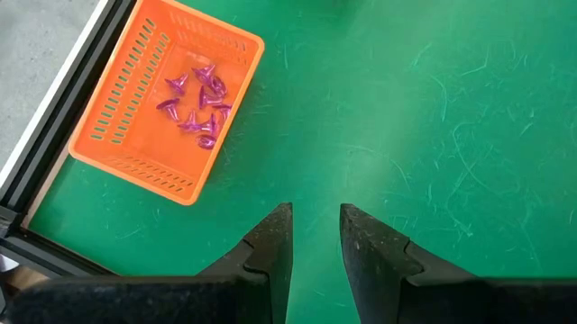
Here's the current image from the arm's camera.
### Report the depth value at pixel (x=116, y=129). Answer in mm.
~271 mm

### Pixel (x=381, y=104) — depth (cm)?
~30.2 cm

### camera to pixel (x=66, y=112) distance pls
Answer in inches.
~11.0 in

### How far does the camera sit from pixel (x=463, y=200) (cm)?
~30.1 cm

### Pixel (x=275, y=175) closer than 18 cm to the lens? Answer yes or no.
no

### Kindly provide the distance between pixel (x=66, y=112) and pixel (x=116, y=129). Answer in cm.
~5.7 cm

